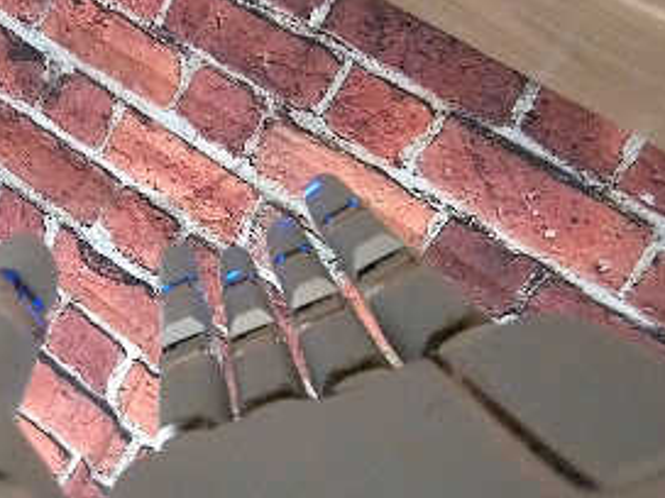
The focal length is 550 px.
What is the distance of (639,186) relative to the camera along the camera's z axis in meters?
0.56

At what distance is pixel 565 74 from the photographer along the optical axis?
0.50 meters

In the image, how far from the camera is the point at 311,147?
1.787ft

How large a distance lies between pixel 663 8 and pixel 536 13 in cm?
8.7

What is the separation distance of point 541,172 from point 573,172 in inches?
0.99

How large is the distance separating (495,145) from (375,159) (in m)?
0.10

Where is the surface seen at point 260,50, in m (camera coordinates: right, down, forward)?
(-0.075, -0.182, 0.549)

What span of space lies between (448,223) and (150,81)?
32.6 cm

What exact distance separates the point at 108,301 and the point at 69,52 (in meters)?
0.26

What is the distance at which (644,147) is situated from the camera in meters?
0.56

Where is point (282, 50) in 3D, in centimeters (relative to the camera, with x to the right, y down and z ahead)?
(-5.3, -17.9, 54.8)

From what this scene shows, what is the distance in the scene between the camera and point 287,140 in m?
0.55

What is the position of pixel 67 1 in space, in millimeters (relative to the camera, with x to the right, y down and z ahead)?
(-290, -253, 559)

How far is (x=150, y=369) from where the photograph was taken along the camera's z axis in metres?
0.55

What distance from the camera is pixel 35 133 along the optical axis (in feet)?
1.85

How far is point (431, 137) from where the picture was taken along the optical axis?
0.55 meters

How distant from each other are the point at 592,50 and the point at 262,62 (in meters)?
0.27

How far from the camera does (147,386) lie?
55.1 centimetres
